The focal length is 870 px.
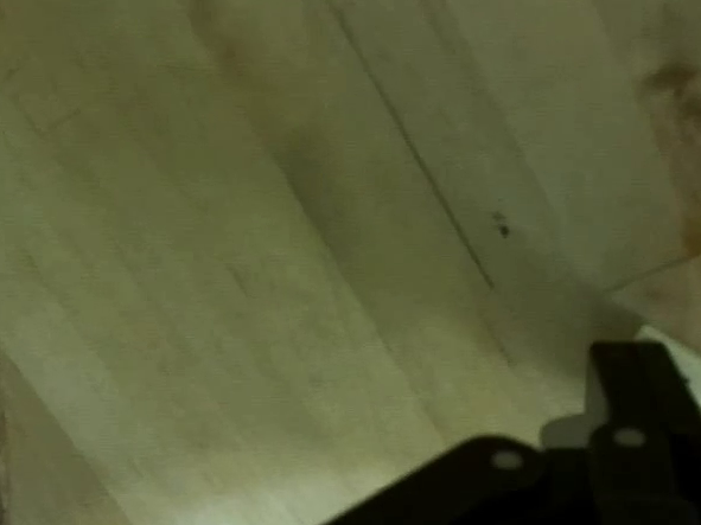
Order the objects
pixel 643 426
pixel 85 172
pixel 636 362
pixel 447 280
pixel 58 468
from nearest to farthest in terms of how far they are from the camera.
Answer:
pixel 643 426
pixel 636 362
pixel 447 280
pixel 85 172
pixel 58 468

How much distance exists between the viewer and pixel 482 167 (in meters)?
0.17

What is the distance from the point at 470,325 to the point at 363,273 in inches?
0.98

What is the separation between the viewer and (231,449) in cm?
21.4

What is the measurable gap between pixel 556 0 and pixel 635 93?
0.02 m

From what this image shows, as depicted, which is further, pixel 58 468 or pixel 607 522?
pixel 58 468

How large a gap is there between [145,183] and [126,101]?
0.057 ft

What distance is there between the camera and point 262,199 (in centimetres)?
18.6

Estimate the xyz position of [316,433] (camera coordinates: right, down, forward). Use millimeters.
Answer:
(-8, 40, 204)

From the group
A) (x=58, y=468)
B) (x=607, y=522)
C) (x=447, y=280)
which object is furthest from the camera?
(x=58, y=468)

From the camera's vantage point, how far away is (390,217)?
177mm

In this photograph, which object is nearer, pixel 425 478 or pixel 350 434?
pixel 425 478

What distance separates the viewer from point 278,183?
0.601 feet

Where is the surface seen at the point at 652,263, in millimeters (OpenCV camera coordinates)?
(58, 0, 161)

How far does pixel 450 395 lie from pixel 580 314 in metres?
0.04

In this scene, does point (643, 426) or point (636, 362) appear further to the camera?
point (636, 362)

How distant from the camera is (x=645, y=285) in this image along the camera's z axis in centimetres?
16.3

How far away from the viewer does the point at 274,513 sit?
0.22 metres

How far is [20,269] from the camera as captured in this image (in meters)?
0.22

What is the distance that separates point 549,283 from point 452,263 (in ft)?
0.07

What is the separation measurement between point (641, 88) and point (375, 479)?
107 mm

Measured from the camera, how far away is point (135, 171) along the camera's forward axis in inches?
7.66

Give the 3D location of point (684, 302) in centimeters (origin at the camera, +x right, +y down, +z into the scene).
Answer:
(6.4, 0.8, 16.1)
